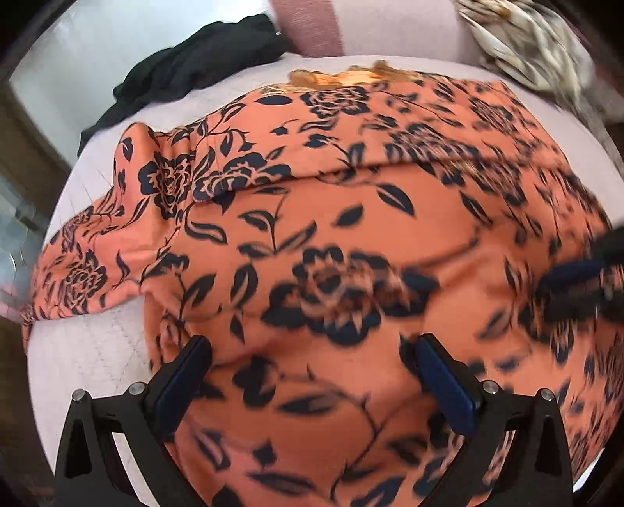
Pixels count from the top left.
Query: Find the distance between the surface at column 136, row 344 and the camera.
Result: 13.2 cm from the camera.
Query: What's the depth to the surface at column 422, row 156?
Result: Around 15.7 cm.
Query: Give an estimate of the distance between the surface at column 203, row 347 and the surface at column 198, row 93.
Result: About 38.4 cm, straight-line.
